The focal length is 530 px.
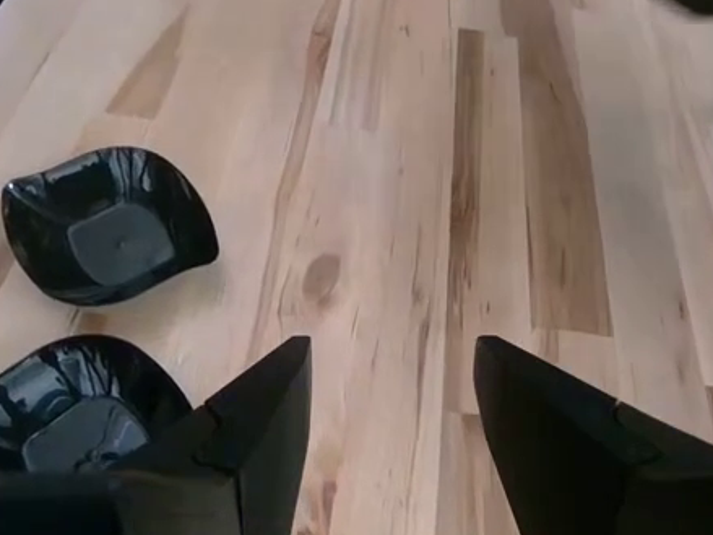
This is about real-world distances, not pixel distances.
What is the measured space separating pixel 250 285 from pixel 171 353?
0.166 ft

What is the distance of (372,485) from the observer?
22.7 centimetres

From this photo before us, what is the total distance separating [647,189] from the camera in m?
0.32

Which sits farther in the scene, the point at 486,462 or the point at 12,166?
the point at 12,166

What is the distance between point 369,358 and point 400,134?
0.15m

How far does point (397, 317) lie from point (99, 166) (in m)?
0.17

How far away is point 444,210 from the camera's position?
303mm

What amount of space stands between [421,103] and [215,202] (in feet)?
0.49

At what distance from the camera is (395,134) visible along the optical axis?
0.33m

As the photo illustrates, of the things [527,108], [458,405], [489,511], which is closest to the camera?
[489,511]

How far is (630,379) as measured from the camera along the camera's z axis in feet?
0.86

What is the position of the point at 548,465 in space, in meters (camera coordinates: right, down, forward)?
(0.027, 0.028, 0.075)

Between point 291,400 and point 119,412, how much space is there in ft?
0.57

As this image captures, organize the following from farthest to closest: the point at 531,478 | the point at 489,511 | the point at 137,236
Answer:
1. the point at 137,236
2. the point at 489,511
3. the point at 531,478

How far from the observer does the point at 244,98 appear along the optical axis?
0.33m

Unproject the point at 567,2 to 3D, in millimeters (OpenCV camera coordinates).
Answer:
(166, -208, 412)

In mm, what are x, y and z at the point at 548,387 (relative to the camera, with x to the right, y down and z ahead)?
(29, 18, 79)

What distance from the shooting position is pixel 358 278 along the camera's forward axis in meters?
0.28

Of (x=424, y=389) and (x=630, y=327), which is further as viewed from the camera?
(x=630, y=327)

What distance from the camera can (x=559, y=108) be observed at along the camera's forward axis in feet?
1.16

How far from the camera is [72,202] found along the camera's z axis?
0.871 ft

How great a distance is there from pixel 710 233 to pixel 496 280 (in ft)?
0.46
